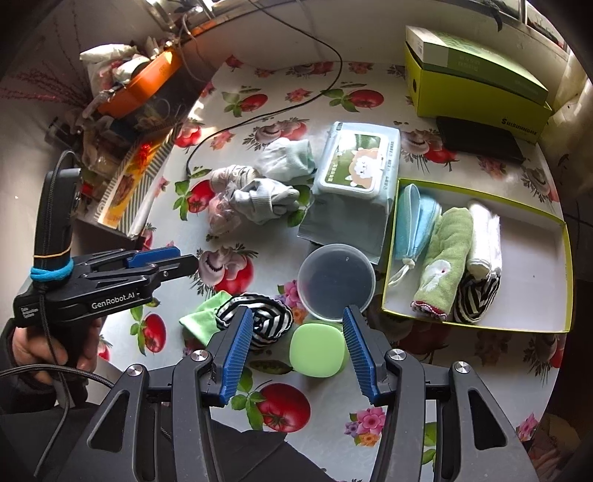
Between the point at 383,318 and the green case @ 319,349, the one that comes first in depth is the green case @ 319,349.
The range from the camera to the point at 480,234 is 17.9 centimeters.
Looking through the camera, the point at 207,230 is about 33.9 centimeters away.
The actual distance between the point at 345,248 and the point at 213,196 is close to 25.8 centimeters.
